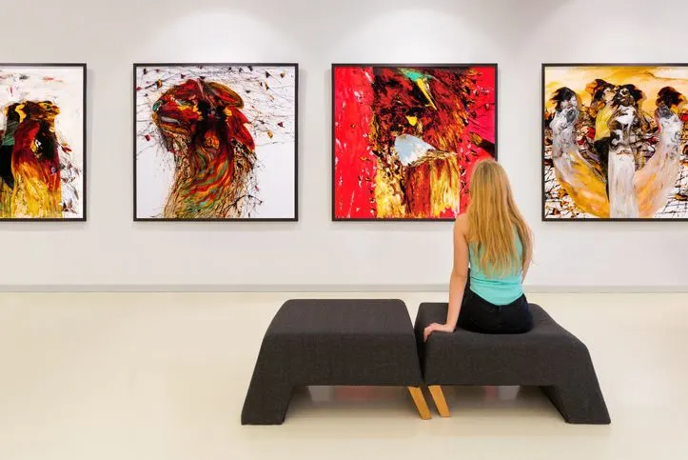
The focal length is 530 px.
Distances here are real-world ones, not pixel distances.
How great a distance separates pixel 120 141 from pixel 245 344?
3425mm

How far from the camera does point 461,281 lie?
296 centimetres

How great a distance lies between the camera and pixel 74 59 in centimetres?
633

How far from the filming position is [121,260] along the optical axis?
6395 mm

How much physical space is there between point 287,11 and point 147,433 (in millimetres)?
5145

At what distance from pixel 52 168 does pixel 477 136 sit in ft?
16.5

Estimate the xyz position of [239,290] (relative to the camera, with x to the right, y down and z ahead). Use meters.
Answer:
(-1.26, 0.73, 6.39)

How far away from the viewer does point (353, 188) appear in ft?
20.7

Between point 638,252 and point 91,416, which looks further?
point 638,252

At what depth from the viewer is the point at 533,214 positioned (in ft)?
21.0

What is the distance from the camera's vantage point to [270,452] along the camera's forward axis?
8.02ft

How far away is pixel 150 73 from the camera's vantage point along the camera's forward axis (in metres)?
6.28

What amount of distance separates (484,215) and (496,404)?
1.06 meters

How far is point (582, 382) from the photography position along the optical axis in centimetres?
277

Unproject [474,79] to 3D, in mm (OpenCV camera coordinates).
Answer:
(1534, -1769, 6270)

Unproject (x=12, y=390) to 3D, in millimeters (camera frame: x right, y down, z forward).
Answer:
(-1996, 969, 3211)

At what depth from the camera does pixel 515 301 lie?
9.68ft

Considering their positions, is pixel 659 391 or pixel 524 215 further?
pixel 524 215

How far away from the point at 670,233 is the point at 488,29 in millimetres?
3251

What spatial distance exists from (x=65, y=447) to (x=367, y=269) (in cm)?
423

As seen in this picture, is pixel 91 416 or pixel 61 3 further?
pixel 61 3
